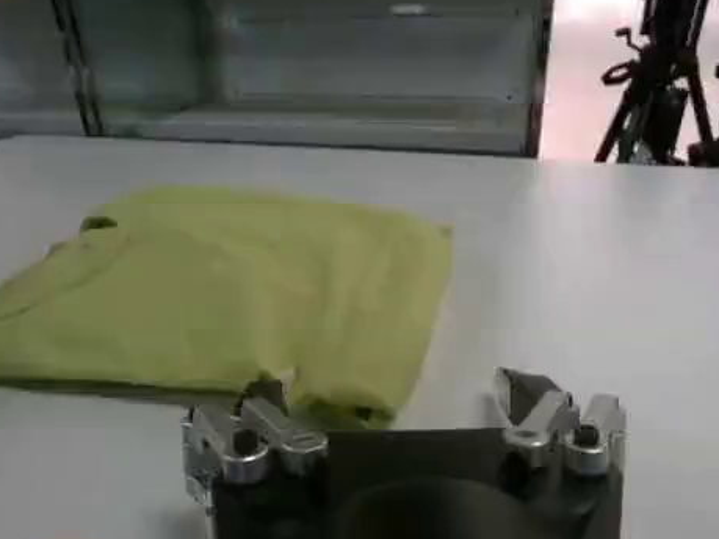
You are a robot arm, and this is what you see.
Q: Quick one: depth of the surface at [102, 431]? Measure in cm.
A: 22.0 cm
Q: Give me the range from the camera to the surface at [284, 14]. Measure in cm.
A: 141.5 cm
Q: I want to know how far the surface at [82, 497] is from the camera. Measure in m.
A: 0.189 m
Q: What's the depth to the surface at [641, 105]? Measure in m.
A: 1.015 m
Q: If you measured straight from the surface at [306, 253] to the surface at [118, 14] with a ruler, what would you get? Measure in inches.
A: 45.9 in
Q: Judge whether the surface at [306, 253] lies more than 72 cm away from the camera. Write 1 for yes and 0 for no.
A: 0
